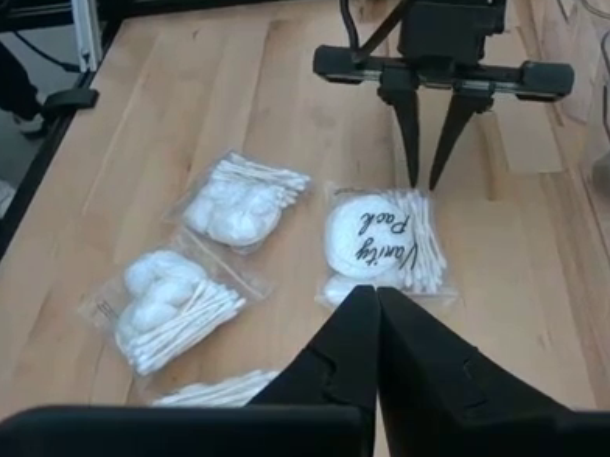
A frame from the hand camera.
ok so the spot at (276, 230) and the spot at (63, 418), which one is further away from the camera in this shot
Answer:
The more distant is the spot at (276, 230).
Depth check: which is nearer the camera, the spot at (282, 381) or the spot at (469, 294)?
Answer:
Closer: the spot at (282, 381)
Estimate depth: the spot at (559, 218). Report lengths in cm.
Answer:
I'd estimate 36.4 centimeters.
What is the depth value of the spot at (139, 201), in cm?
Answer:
Its depth is about 45.1 centimeters.
